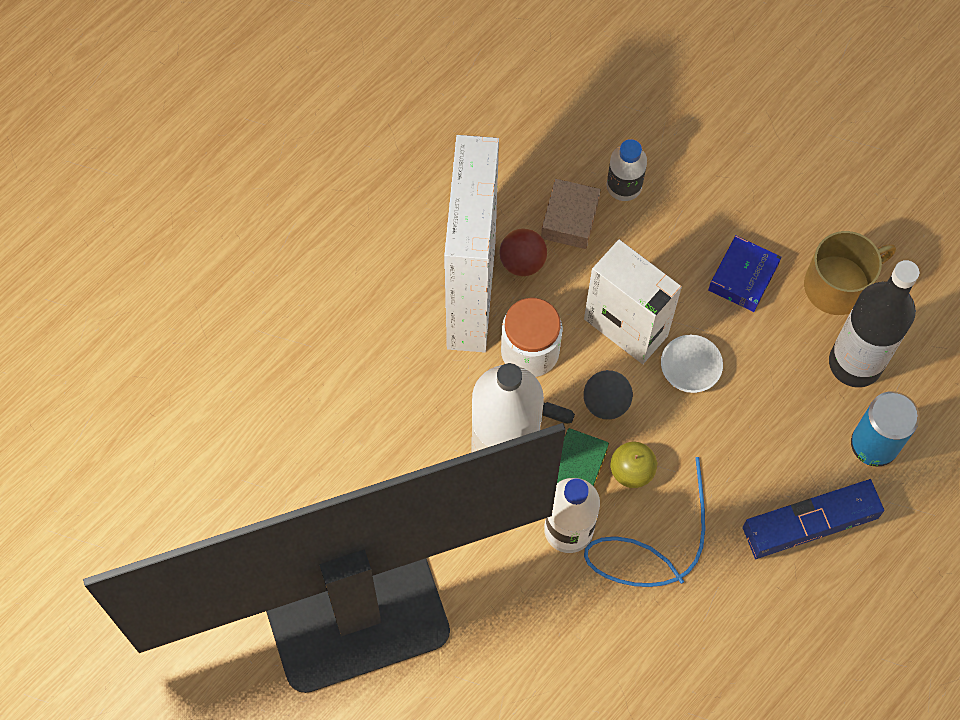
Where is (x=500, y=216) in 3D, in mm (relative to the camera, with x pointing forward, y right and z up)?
(2511, 29, 205)

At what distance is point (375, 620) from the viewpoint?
7.413ft

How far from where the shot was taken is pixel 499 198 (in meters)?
2.52

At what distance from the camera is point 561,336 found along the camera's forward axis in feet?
7.75

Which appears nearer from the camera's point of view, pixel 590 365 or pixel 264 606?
pixel 264 606

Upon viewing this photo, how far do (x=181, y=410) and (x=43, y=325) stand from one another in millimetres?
235

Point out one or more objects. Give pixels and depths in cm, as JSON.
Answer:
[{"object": "box", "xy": [631, 301], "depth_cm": 228.7}]

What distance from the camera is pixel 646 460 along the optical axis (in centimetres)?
232.0

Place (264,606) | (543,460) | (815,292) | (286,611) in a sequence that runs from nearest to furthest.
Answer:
(543,460) < (264,606) < (286,611) < (815,292)

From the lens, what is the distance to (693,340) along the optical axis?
242.4 cm

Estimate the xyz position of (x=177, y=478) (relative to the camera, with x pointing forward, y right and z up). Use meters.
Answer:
(2.363, -0.406, -0.159)

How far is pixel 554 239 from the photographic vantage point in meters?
2.49

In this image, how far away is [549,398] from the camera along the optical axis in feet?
7.90

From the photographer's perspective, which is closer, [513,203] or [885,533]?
[885,533]

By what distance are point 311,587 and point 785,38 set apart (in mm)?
1122

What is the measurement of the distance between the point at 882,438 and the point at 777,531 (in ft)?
0.60

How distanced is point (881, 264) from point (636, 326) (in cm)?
35.5

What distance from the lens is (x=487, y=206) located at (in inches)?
85.59
